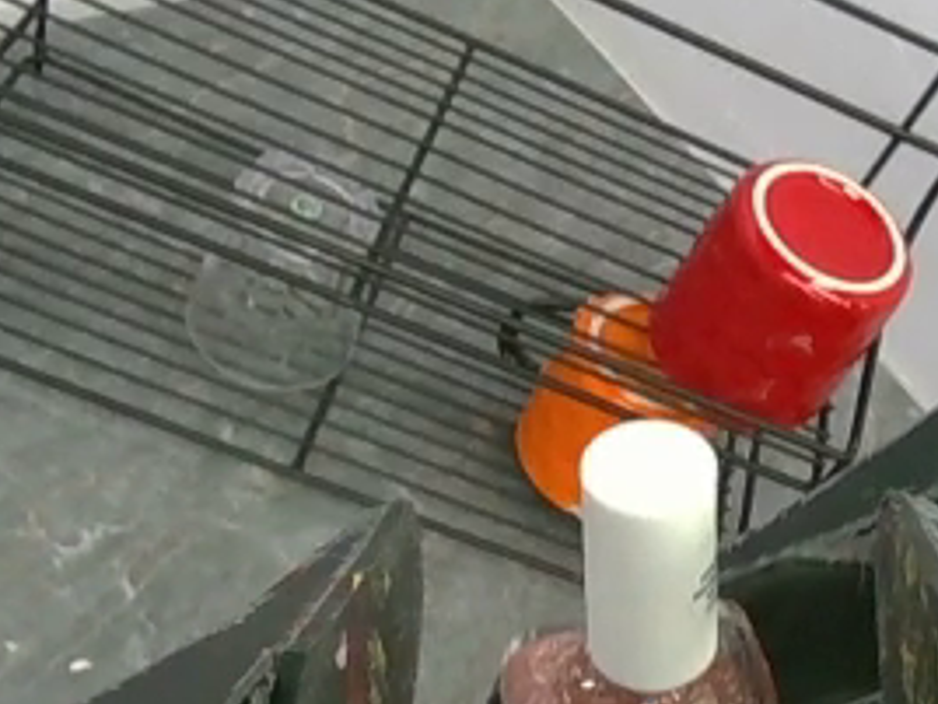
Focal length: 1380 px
Which of the bottle located at (x=621, y=695) or the red cup would come nearer the other if slid rightward in the camera's view? the bottle
If this image were projected onto a thin translucent screen, which side of the red cup would the bottle located at (x=621, y=695) seem to be on, right or left, to someone standing behind the screen? right
If a sonar at the camera pinged, whose echo would come back first, the white cylindrical brush cap located at (x=652, y=467) or the red cup? the white cylindrical brush cap
If the photo were flipped horizontally, which side would the white cylindrical brush cap located at (x=652, y=467) be on, right or left? left
If the white cylindrical brush cap located at (x=652, y=467) and the red cup were each laid flat in a case, which would need the longer case, the red cup or the white cylindrical brush cap located at (x=652, y=467)? the red cup
With pixel rows counted downward from the top edge, which has the larger row number, the bottle located at (x=621, y=695) or the red cup? the bottle
